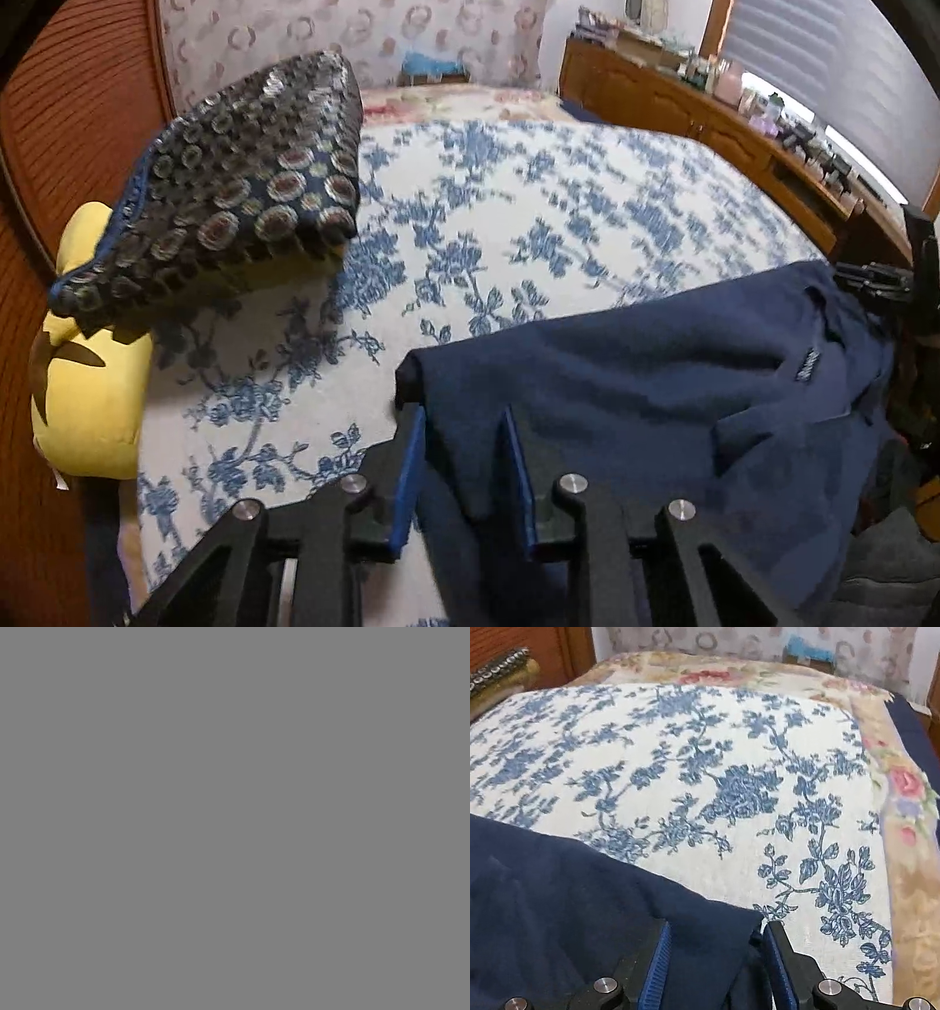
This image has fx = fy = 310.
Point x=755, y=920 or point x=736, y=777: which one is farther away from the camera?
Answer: Point x=736, y=777 is the more distant one.
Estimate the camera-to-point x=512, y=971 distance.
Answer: 10.9 centimeters from the camera.
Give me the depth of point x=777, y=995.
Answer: Estimated at 7.8 centimeters.
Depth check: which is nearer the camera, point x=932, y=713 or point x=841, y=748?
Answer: Point x=841, y=748 is the nearer one.
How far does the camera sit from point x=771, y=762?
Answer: The camera is 24.6 centimeters from point x=771, y=762.
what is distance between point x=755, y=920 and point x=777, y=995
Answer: 5.1 centimeters or so.
